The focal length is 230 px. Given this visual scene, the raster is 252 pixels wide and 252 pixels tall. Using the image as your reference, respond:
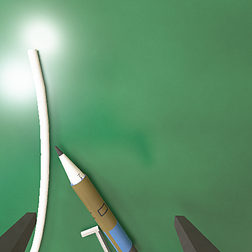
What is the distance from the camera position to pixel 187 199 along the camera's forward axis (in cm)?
20.8

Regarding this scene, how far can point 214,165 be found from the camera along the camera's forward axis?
7.99 inches

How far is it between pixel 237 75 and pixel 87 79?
0.380 feet

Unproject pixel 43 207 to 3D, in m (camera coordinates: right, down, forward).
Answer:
(-0.068, 0.068, 0.189)

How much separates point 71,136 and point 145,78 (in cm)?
7.4

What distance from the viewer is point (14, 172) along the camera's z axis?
7.34 inches

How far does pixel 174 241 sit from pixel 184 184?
0.055 meters

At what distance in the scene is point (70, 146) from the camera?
0.610 ft

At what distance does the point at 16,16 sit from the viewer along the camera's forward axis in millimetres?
160

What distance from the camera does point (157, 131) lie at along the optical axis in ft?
0.626

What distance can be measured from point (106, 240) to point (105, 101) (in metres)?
0.125

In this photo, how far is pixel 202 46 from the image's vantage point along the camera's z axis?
179 millimetres

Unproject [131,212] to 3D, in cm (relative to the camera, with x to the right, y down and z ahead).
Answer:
(0.4, 7.5, 20.5)

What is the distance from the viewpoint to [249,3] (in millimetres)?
175
